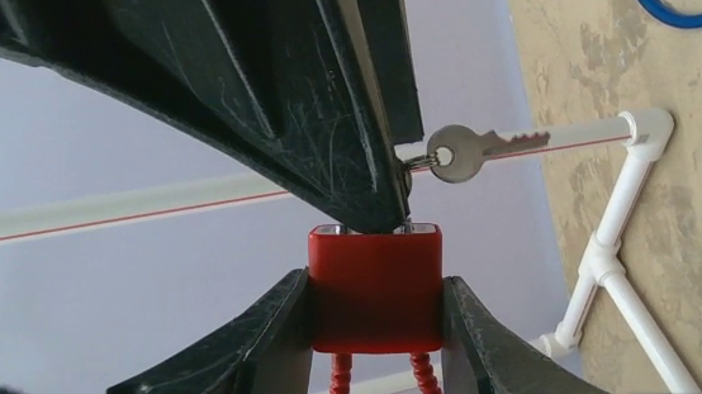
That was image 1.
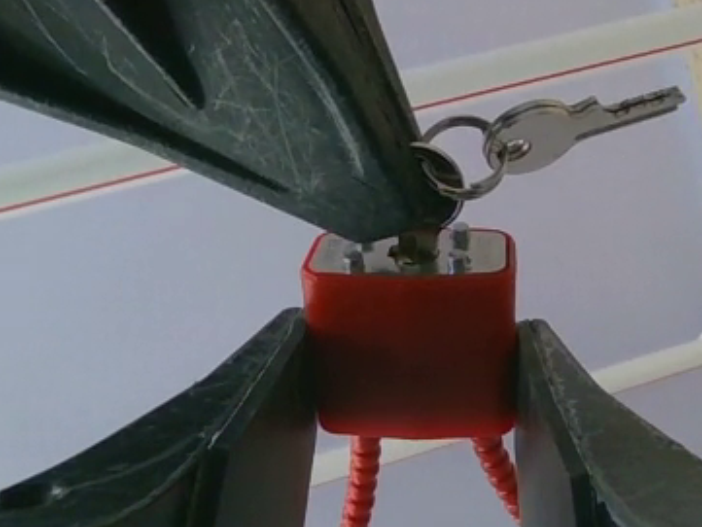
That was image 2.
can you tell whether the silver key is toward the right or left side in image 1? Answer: Right
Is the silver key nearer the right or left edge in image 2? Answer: Right
